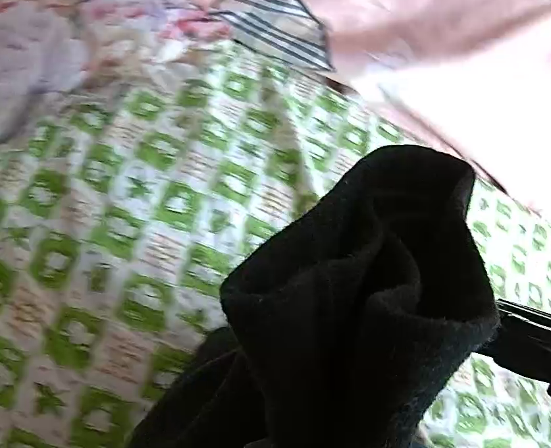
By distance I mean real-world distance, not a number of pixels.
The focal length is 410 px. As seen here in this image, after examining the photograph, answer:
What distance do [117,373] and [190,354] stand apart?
5.6cm

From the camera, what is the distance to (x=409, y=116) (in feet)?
1.647

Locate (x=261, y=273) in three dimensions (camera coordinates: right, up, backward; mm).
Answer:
(-3, -11, -91)

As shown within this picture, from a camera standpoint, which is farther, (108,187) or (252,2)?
(252,2)

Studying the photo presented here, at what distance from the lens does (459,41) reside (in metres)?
0.421

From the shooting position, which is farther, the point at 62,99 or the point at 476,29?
the point at 476,29

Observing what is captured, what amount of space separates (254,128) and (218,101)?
5.2 cm

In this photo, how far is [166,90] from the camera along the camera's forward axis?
1.391 feet

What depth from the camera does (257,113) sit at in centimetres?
45.3

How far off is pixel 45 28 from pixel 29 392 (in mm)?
317

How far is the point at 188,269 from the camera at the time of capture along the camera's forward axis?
322 millimetres

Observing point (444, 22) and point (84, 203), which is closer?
point (84, 203)

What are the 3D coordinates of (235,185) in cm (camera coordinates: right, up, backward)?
(-3.8, 3.7, -38.1)

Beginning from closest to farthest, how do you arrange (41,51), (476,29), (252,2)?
1. (41,51)
2. (476,29)
3. (252,2)

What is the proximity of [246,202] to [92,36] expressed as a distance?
0.242 metres

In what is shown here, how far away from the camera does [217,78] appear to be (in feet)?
1.512

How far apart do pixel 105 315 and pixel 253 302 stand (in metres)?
0.228

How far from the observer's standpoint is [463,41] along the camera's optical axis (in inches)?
16.49

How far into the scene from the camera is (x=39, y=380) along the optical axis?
0.732 feet

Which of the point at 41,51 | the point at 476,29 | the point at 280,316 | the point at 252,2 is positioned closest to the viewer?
the point at 280,316

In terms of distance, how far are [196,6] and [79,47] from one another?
191mm

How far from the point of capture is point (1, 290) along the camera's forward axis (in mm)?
248

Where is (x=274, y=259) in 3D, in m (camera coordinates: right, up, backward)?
(0.000, -0.008, -0.095)
